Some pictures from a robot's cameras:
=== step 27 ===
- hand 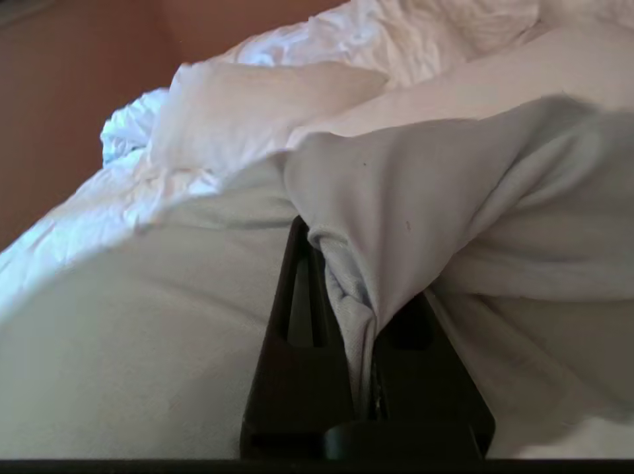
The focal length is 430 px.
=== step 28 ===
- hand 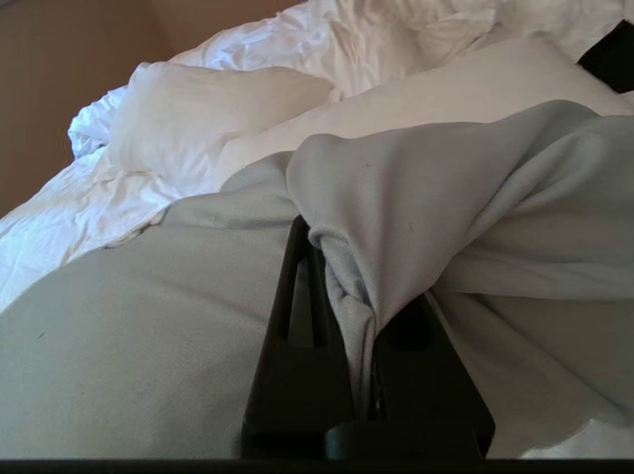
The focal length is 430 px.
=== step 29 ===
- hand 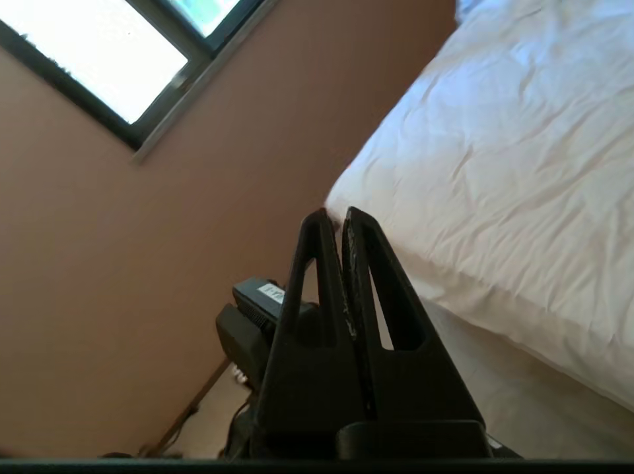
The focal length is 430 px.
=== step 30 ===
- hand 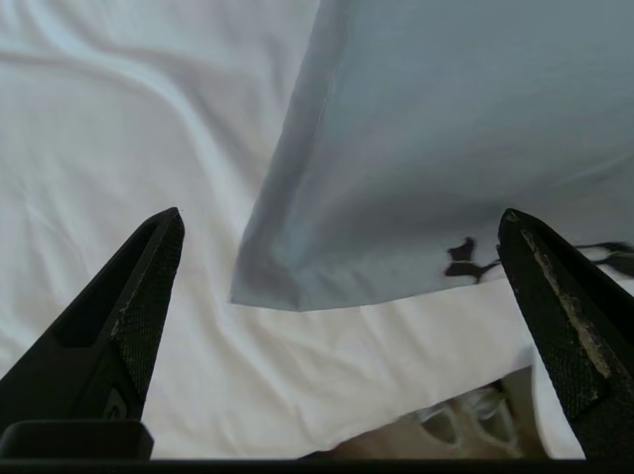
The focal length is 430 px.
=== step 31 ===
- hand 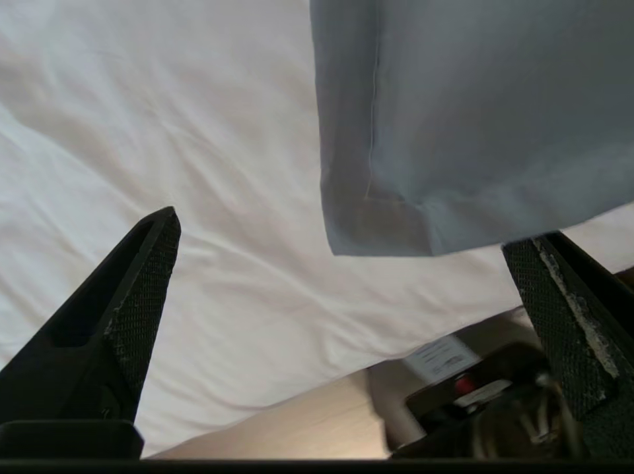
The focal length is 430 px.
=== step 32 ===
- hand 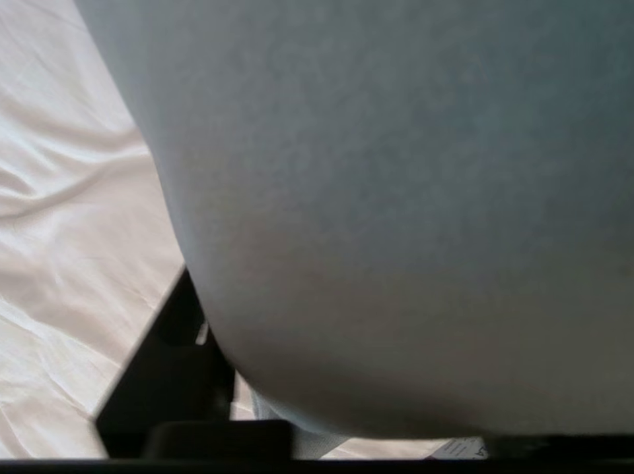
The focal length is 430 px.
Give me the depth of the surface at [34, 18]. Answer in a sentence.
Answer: The surface at [34, 18] sits about 248 mm away.
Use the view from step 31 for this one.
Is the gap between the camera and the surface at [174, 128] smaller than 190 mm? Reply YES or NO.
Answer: NO
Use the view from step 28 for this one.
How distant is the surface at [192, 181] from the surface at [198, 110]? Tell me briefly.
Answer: Close to 180 mm.
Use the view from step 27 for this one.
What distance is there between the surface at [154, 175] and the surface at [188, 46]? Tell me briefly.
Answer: Looks like 1813 mm.
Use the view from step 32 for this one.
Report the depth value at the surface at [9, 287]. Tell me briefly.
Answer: About 329 mm from the camera.
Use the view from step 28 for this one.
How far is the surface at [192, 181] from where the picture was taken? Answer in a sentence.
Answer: It's about 1021 mm away.
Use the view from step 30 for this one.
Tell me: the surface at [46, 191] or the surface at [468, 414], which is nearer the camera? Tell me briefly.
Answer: Going with the surface at [46, 191].
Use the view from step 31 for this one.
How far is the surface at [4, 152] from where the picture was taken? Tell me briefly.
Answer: Somewhere near 304 mm.
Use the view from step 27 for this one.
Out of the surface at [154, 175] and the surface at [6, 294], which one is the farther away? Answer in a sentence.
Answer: I think the surface at [154, 175].
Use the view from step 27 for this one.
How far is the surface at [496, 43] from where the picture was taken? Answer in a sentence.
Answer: Its depth is about 1065 mm.
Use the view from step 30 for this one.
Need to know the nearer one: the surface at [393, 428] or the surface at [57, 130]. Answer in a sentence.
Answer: The surface at [57, 130] is closest.
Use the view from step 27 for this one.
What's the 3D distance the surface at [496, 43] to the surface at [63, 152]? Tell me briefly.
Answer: ~2073 mm
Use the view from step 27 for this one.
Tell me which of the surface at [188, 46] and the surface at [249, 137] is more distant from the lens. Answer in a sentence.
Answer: The farther one is the surface at [188, 46].
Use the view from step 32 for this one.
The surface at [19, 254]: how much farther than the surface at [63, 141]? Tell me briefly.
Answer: About 44 mm.
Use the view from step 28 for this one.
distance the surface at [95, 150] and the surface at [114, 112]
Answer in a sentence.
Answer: They're about 152 mm apart.
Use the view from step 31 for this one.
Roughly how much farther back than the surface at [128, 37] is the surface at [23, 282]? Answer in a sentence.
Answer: That's about 140 mm.
